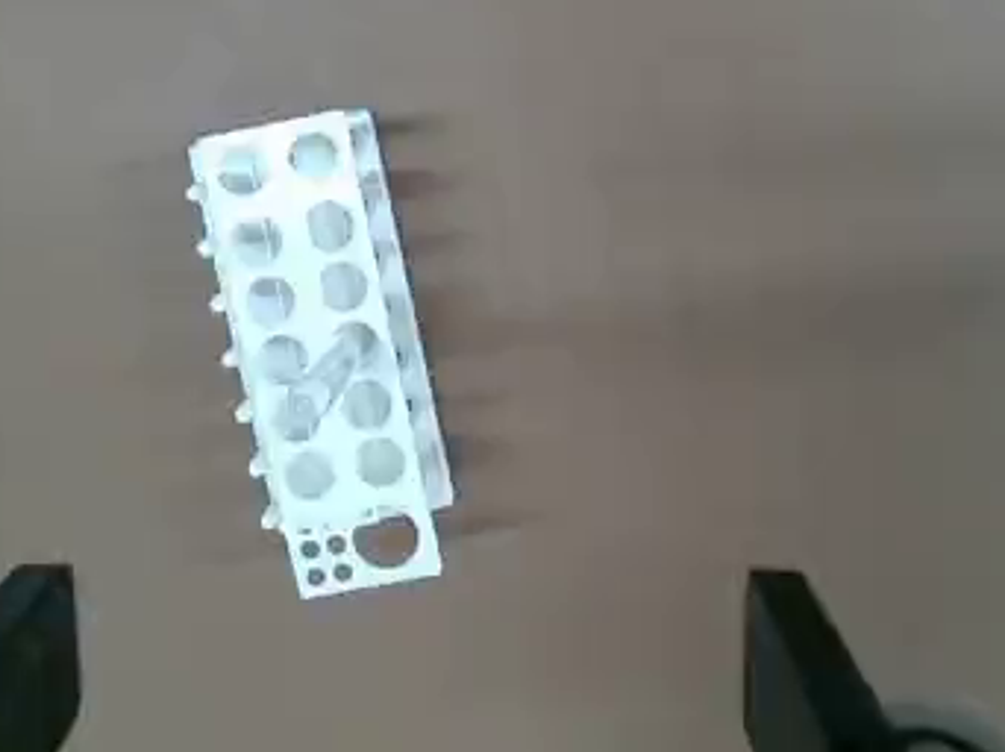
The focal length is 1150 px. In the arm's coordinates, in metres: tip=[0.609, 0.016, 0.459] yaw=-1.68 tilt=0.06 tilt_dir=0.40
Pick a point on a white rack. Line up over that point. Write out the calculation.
White rack: pixel (318, 353)
Where the gripper would land: (502, 245)
Error right in the image: about -0.083 m
Error up in the image: about -0.041 m
Image right, in the arm's axes = (cos(yaw), sin(yaw)) = (cos(-1.68), sin(-1.68)) = (-0.109, -0.994)
Image up, in the arm's axes = (-sin(yaw), cos(yaw)) = (0.994, -0.109)
Move = error right * image right + error up * image up = -0.083 * (-0.109, -0.994) + (-0.041) * (0.994, -0.109) = (-0.032, 0.087) m
Goal = tip + move = (0.609, 0.016) + (-0.032, 0.087) = (0.577, 0.103) m
Length of the move = sqrt((-0.032)^2 + 0.087^2) = 0.093 m
Lined up before moving (within 0.02 m)? 0.093 >= 0.02, so no
